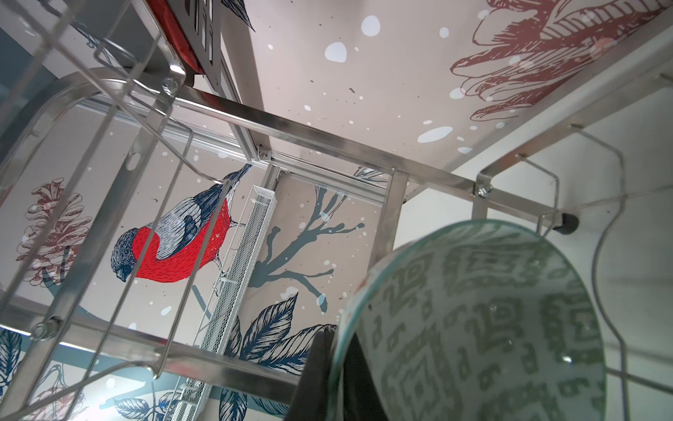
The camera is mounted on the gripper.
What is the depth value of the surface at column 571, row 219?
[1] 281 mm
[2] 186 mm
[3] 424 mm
[2]
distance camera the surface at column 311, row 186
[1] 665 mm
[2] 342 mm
[1]
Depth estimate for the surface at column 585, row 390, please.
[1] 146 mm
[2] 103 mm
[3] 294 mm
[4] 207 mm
[2]
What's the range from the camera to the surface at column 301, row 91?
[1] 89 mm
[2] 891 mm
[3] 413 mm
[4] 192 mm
[3]
